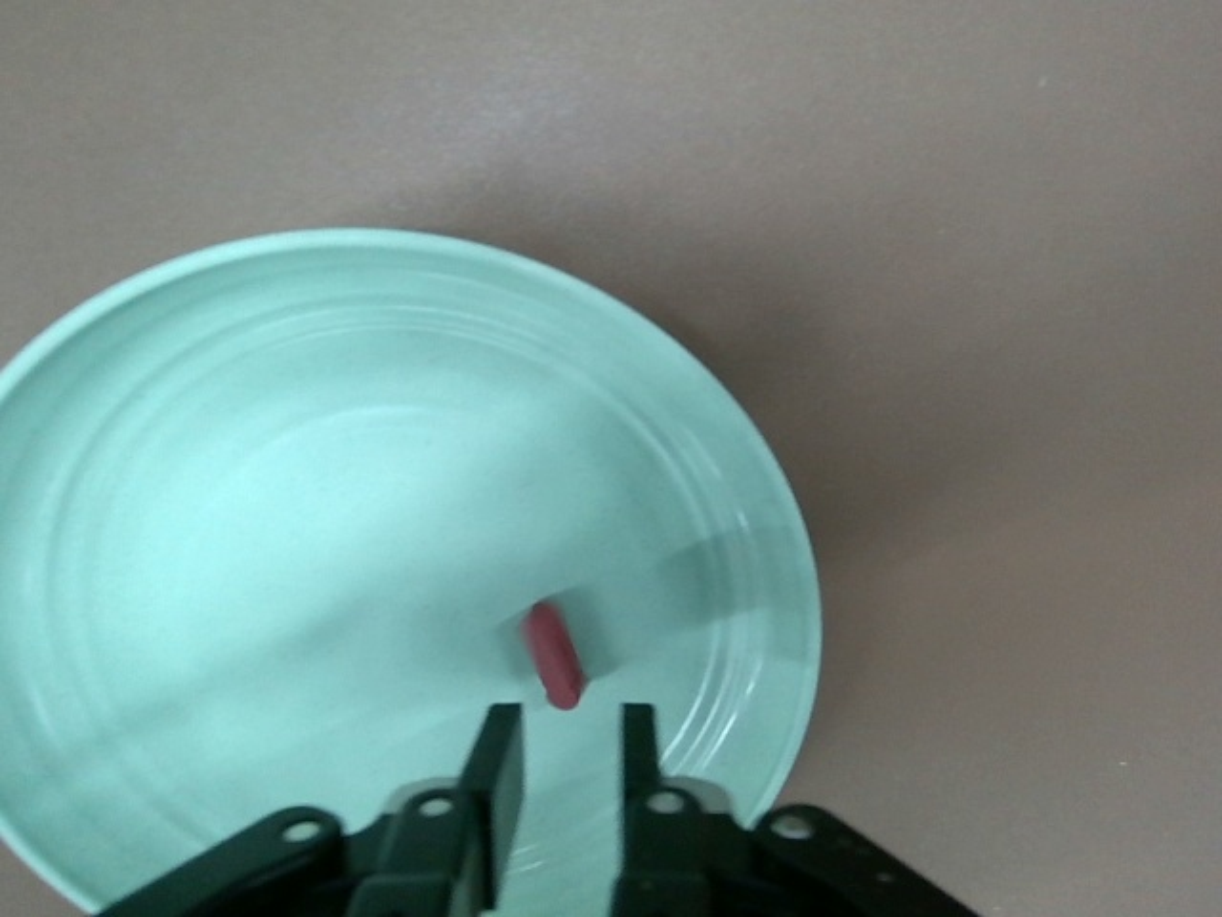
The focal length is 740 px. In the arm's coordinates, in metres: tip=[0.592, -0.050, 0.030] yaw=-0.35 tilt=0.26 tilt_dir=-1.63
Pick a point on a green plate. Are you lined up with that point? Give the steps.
Green plate: pixel (302, 459)
Where the gripper would land: (568, 689)
Gap right in the image ≈ -0.058 m
Gap up in the image ≈ 0.061 m
Image right, in the arm's axes = (cos(yaw), sin(yaw)) = (cos(-0.35), sin(-0.35)) = (0.939, -0.343)
Image up, in the arm's axes = (-sin(yaw), cos(yaw)) = (0.343, 0.939)
Move = gap right * image right + gap up * image up = -0.058 * (0.939, -0.343) + 0.061 * (0.343, 0.939) = (-0.034, 0.077) m
Goal = tip + move = (0.592, -0.050) + (-0.034, 0.077) = (0.558, 0.027) m
Length of the move = sqrt((-0.034)^2 + 0.077^2) = 0.084 m
Lined up (within 0.02 m)? 0.084 >= 0.02, so no
